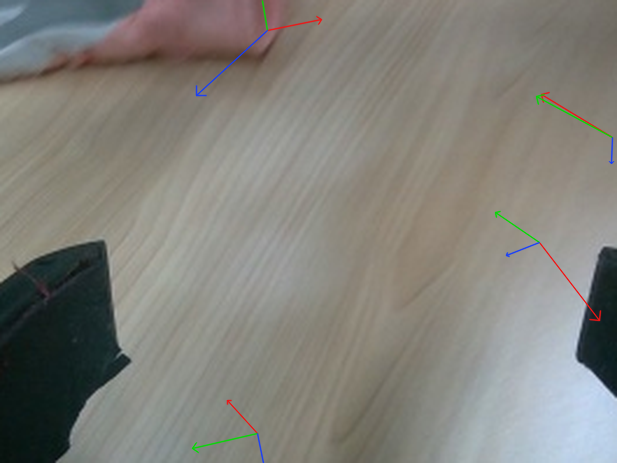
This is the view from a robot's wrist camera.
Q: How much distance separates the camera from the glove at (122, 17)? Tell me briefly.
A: Its depth is about 27.0 centimeters.
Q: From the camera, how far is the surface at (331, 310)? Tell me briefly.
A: Roughly 20.9 centimeters from the viewpoint.
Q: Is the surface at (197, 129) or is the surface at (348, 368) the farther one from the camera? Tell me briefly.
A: The surface at (197, 129) is further away.
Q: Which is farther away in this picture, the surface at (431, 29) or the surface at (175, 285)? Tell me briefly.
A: Looks like the surface at (431, 29).
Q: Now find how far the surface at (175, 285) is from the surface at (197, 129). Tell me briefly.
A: About 8.9 centimeters apart.
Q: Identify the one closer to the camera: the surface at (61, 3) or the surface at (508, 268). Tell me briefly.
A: Looks like the surface at (508, 268).
